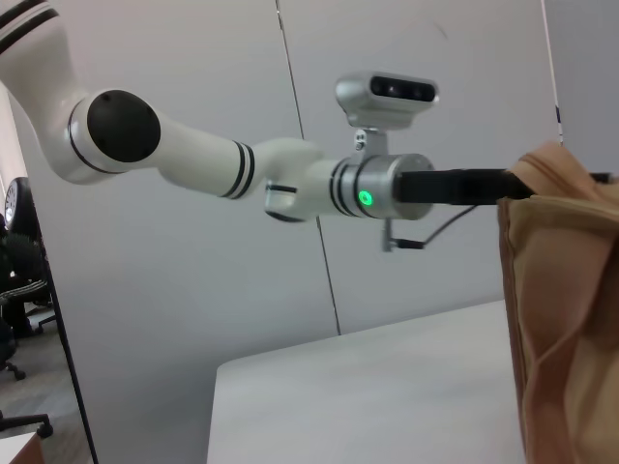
**Question:** What is the Euclidean distance between the spot at pixel (59, 310) and the spot at pixel (418, 395)?
A) 528 mm B) 917 mm C) 1593 mm D) 304 mm
**Answer:** A)

**Question:** From where this photo was taken, how far away is the spot at pixel (368, 206)?
A) 510 mm B) 285 mm
**Answer:** A)

**Question:** what is distance of the spot at pixel (59, 310) to the camera
A) 249 mm B) 567 mm C) 376 mm D) 856 mm
**Answer:** D)

**Question:** Range to the spot at pixel (144, 231)?
A) 2616 mm B) 853 mm C) 1494 mm
**Answer:** B)

**Question:** What's the as-the-crow-flies distance from the spot at pixel (368, 206) to the spot at pixel (195, 261)?
A) 94 mm B) 44 mm C) 202 mm D) 431 mm
**Answer:** D)

**Question:** What's farther from the viewpoint: the spot at pixel (195, 261) or the spot at pixel (418, 395)?
A) the spot at pixel (418, 395) B) the spot at pixel (195, 261)
**Answer:** B)

**Question:** Estimate how far from the lens the spot at pixel (470, 248) is.
A) 1798 mm B) 497 mm C) 946 mm
**Answer:** C)

**Question:** Depth of the spot at pixel (243, 274) from the viewer?
A) 1482 mm B) 887 mm
**Answer:** B)

